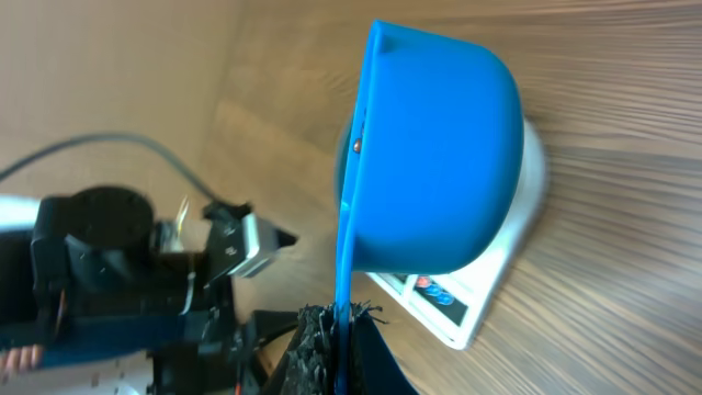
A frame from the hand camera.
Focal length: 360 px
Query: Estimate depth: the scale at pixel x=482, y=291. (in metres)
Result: 0.311 m
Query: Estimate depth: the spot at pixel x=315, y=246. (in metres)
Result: 0.531 m
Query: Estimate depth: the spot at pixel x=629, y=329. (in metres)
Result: 0.247 m
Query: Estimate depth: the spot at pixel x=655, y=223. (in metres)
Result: 0.246 m
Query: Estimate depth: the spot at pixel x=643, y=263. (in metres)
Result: 0.248 m
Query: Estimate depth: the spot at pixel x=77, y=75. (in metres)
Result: 0.758 m
